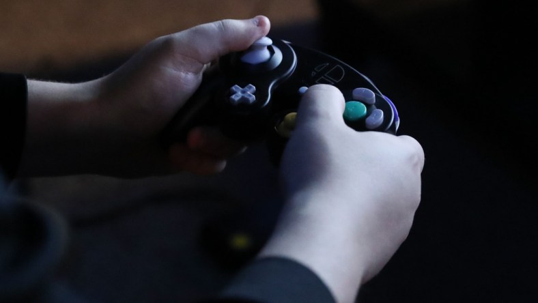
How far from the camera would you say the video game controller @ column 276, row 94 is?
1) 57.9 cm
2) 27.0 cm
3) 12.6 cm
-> 1
